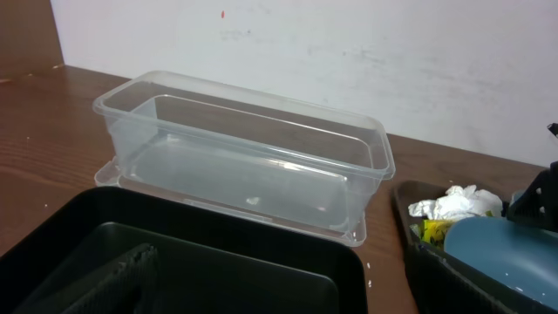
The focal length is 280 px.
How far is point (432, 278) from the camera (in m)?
0.08
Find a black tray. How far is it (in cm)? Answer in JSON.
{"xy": [241, 266], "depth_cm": 27.6}
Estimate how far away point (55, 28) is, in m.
0.59
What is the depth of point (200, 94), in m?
0.40
